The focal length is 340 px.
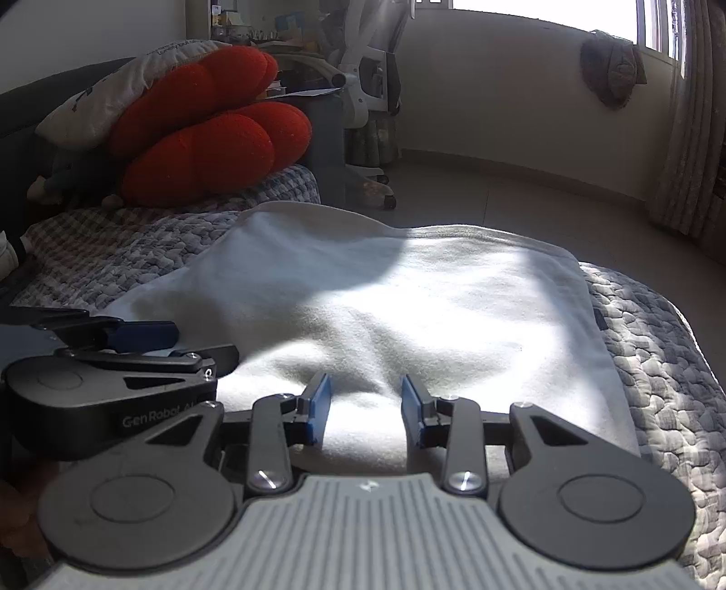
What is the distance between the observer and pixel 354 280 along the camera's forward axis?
0.804 feet

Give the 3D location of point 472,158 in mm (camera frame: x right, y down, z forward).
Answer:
(666, -902, 1926)

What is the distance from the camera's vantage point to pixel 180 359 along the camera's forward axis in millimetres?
138

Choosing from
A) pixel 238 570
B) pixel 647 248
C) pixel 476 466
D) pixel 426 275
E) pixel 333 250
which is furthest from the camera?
pixel 647 248

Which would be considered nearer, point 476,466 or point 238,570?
point 238,570

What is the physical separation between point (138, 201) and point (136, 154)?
113 millimetres

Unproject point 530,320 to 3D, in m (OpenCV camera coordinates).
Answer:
(0.107, 0.012, 0.202)

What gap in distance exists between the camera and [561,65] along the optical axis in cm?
137.4

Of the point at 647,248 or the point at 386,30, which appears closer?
the point at 386,30

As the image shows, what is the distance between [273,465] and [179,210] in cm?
50.8

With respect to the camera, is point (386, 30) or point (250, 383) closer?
point (250, 383)

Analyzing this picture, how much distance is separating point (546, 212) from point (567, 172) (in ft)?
1.792

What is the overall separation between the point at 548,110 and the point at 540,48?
0.405m

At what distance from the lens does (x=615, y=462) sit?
5.2 cm

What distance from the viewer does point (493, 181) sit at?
1.815m

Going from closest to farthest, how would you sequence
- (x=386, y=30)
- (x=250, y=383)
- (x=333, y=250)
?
(x=250, y=383) → (x=333, y=250) → (x=386, y=30)

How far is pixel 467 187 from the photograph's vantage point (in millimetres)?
1709

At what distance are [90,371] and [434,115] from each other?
221.6 centimetres

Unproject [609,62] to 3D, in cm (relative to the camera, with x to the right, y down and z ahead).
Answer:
(139.9, -137.3, 118.1)

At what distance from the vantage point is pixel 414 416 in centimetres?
10.6

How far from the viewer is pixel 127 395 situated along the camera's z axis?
0.087 meters

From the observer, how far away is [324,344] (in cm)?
18.4

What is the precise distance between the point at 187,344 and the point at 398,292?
5.84 inches
